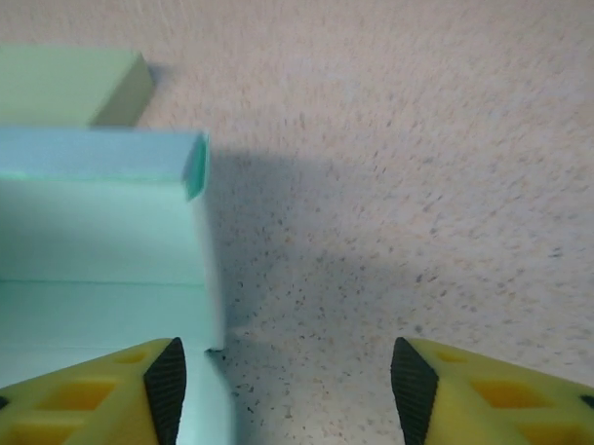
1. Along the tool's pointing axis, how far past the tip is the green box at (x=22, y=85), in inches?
Approximately 10.4 in
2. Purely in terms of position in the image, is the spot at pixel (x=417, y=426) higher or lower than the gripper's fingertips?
Lower
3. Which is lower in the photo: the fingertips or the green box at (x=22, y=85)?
The fingertips
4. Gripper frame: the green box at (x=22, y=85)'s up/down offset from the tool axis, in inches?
1.2 in up
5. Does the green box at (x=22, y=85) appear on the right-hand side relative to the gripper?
No
